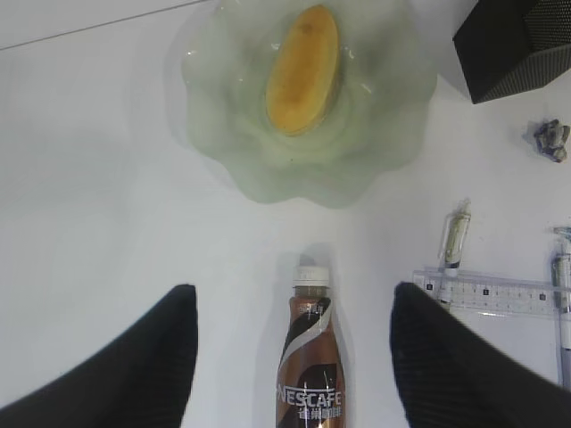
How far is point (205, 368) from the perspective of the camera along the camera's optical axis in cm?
40.1

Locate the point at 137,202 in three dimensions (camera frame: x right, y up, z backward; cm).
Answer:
(-14.4, -0.3, -42.6)

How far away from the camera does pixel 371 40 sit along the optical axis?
412 mm

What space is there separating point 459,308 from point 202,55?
325 mm

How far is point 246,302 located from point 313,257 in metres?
0.075

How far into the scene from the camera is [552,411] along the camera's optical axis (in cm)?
6.4

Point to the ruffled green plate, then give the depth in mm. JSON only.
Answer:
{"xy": [222, 133], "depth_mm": 400}

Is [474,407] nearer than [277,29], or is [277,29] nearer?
[474,407]

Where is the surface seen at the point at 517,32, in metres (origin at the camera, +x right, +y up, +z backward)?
(0.174, 0.126, -0.335)

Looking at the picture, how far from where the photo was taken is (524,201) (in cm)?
41.8

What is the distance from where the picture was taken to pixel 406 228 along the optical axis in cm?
41.6

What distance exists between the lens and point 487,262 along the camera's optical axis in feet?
1.344

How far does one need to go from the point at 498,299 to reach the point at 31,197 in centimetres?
44.9

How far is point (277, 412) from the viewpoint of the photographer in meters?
0.358

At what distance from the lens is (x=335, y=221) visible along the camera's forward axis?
1.375 ft

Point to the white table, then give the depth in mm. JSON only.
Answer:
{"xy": [90, 177], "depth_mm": 431}

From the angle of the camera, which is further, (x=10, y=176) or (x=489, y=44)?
(x=10, y=176)

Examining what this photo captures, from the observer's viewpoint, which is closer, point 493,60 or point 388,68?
point 493,60

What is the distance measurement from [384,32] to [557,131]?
187 millimetres
